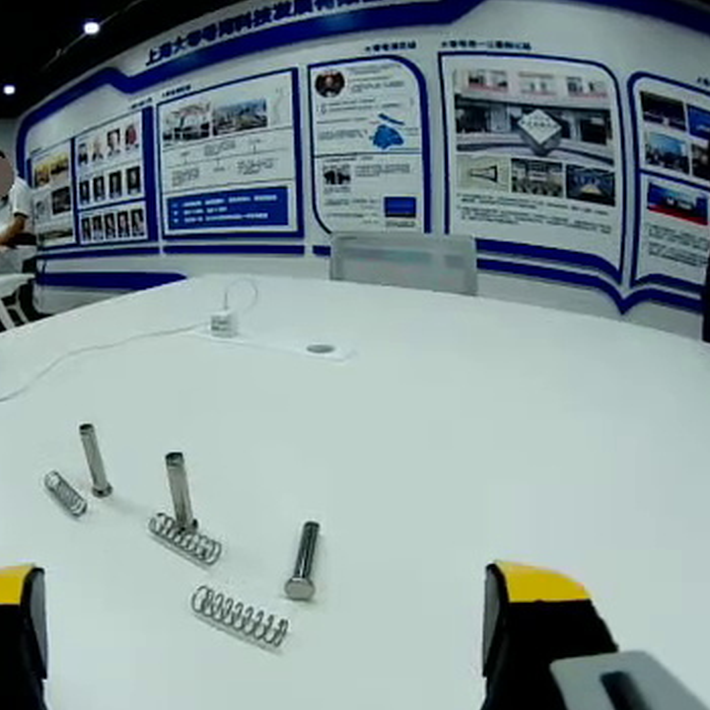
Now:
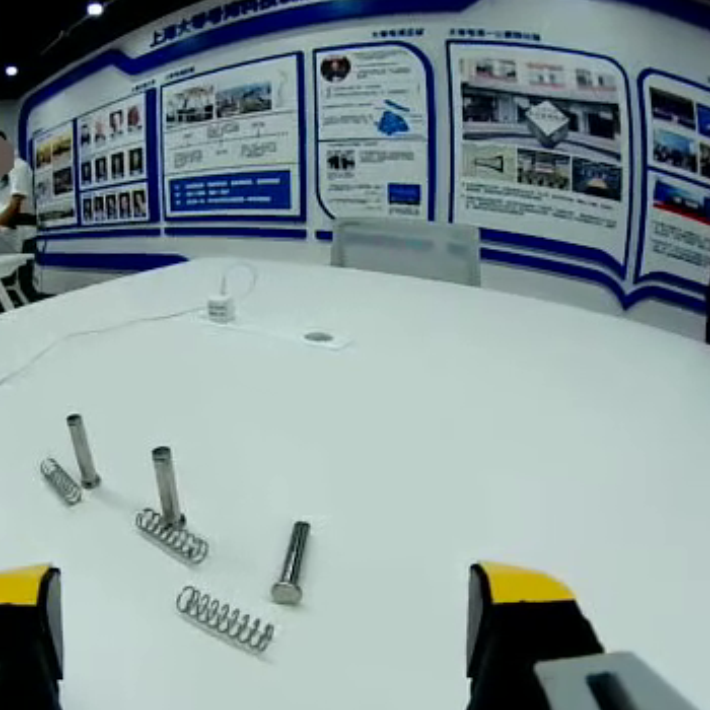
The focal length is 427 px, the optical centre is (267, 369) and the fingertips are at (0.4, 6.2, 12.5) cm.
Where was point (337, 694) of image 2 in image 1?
[352, 687]
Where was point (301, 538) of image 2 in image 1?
[311, 537]
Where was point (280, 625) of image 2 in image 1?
[294, 621]
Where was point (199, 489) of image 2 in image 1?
[211, 493]
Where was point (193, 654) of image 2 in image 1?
[206, 653]
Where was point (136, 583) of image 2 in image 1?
[149, 585]
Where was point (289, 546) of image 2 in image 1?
[299, 546]
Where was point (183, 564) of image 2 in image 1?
[197, 566]
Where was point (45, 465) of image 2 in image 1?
[49, 478]
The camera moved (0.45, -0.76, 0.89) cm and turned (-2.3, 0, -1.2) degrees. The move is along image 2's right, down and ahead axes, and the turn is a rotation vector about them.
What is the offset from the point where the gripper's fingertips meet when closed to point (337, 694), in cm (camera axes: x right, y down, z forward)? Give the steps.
Same point in image 1: (352, 687)
Lens distortion: too large to triangulate
Depth by eye ≈ 15.2 cm
Right of the camera ≈ 3.2 cm
Down from the camera ≈ 14.9 cm
From the fingertips = (right, down, depth) - fingertips = (3.2, 14.9, 15.2) - (0.4, 6.2, 12.5) = (2.8, 8.7, 2.7) cm
Between the fingers? no
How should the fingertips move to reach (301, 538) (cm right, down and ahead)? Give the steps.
Same point in image 1: (311, 537)
Lens distortion: small
With the camera's turn undone = (311, 537) rotated by (2.3, 0, 1.2) degrees = (307, 518)
Shift in y = 518 - 538 = -20 px
Pixels from centre = 518 - 369 = 149 px
Depth = (focal length * move down - pixels from centre * move ahead) / shift = (427 * (-0.76) - 149 * 0.89) / (-20) = (-324.52 - 132.61) / (-20) = -457.13 / (-20) = 22.9 cm
Right of the camera ≈ 1.9 cm
Down from the camera ≈ 9.6 cm
From the fingertips = (right, down, depth) - fingertips = (1.9, 9.6, 22.9) - (0.4, 6.2, 12.5) = (1.5, 3.4, 10.4) cm
Between the fingers? no
